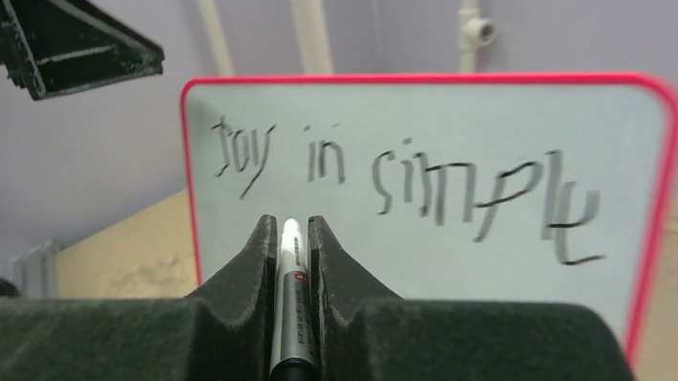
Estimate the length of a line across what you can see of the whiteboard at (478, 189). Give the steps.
Real size ≈ 34.2 cm
Opposite edges: (184, 136), (660, 222)
Size in pixels = √((660 - 184)² + (222 - 136)²) = 484 px
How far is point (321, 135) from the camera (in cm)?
30.4
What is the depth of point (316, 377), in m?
0.077
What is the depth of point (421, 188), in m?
0.271
